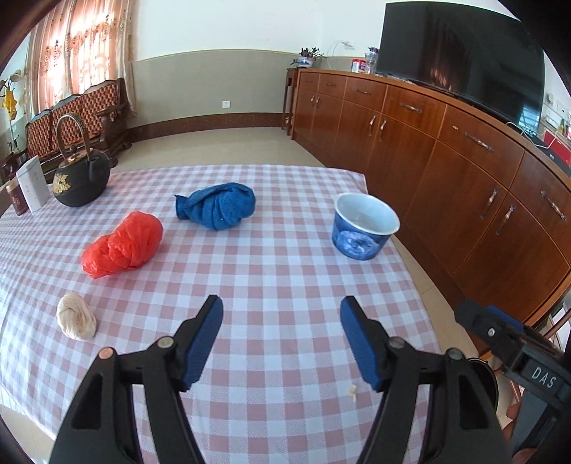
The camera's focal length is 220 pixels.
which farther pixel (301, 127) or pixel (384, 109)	pixel (301, 127)
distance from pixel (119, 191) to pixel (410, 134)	43.7 inches
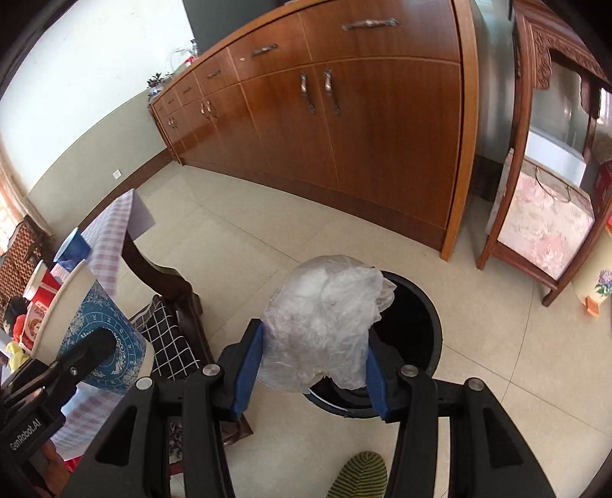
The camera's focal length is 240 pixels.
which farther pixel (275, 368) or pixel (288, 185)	pixel (288, 185)
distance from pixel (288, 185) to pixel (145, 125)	86.7 inches
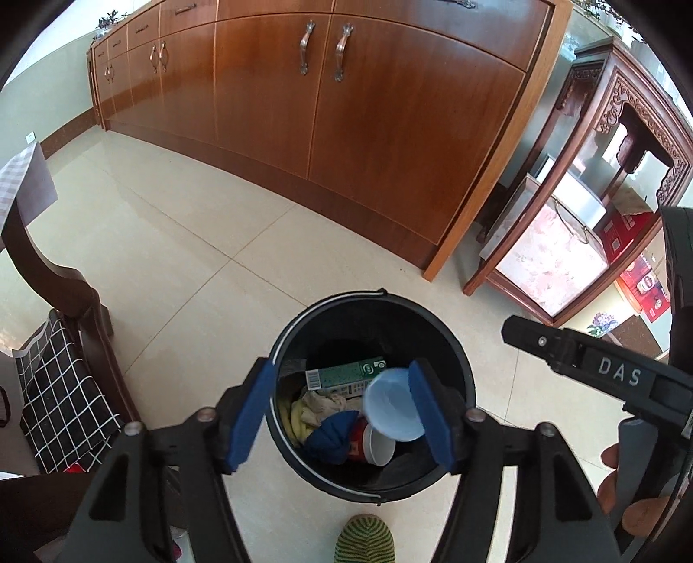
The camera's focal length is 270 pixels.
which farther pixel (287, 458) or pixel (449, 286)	pixel (449, 286)
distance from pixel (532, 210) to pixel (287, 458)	23.3 inches
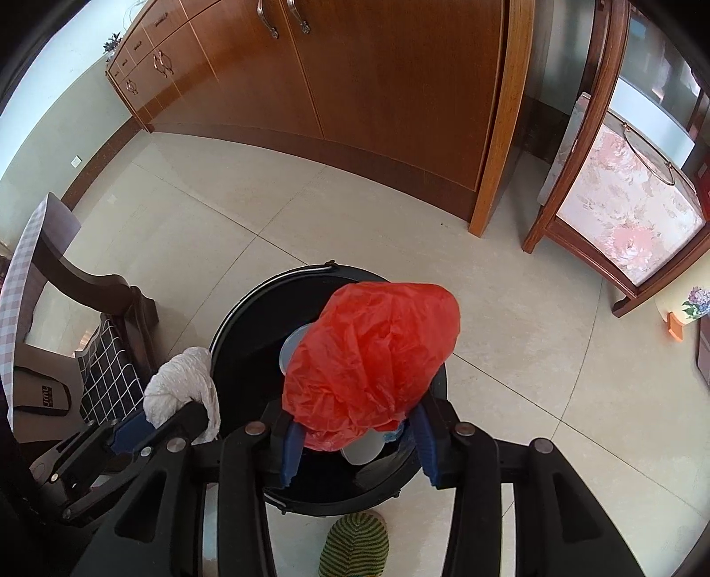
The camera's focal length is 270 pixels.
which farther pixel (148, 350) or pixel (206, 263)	pixel (206, 263)
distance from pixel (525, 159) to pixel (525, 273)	16.2 inches
